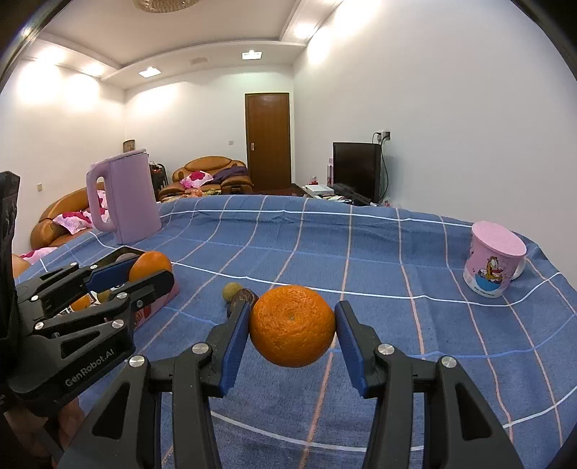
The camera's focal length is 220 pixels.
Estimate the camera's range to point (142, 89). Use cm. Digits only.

282.3

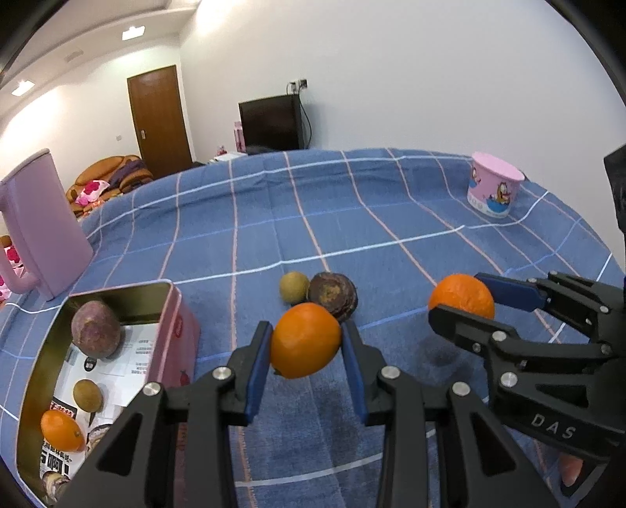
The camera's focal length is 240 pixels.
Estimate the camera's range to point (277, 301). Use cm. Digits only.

19.5

